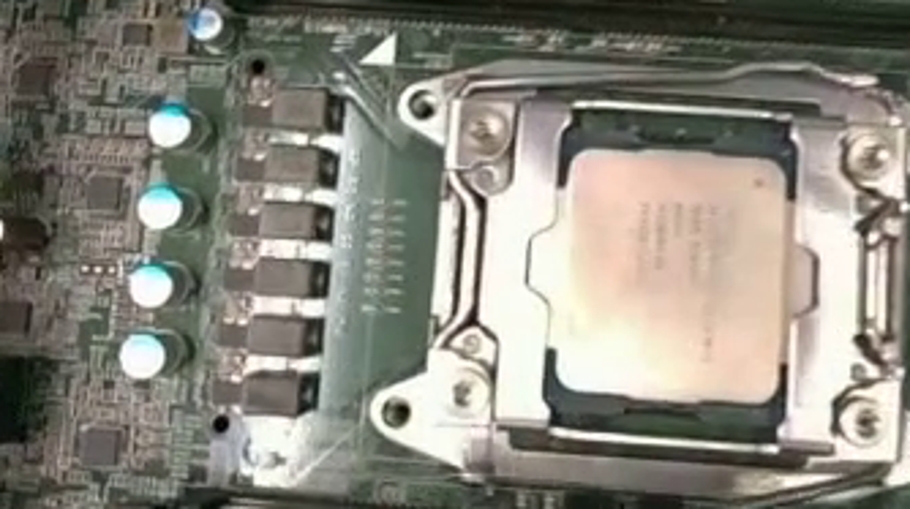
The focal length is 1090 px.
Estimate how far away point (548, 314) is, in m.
0.191
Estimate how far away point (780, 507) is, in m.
0.189
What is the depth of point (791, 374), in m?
0.186
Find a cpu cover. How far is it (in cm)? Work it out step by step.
Pixel: (652, 107)
Edges: (435, 275), (906, 287)
Apparent size = √((906 − 435)² + (287 − 275)²) = 471 px
Physical size ≈ 8.3 cm
Depth = focal length × physical size / apparent size = 1090 × 8.3 / 471 = 19.2 cm
